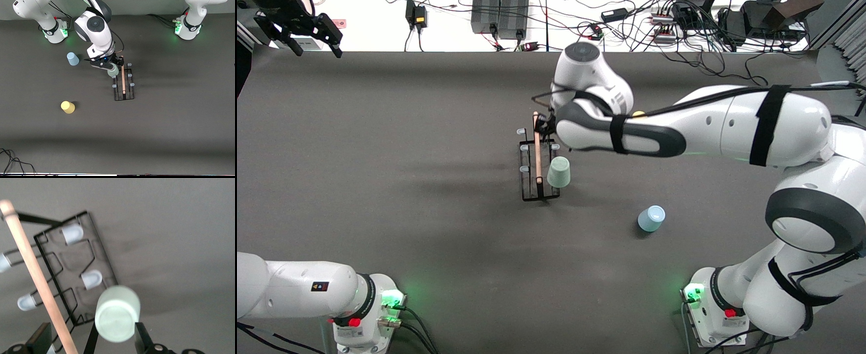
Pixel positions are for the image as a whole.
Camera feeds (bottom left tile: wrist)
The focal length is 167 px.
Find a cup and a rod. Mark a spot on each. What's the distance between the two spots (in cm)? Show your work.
Cup: pixel (116, 313), depth ≈ 21.1 cm
Rod: pixel (35, 266), depth ≈ 19.4 cm
Gap across the image ≈ 11.4 cm
Depth gap = 21.1 - 19.4 = 1.7 cm
Straight-line distance = √(gap across the image² + depth gap²) = √(11.4² + 1.7²) = 11.5 cm
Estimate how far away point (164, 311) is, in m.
0.371
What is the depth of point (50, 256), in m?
0.370
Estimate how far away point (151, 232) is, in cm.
34.1
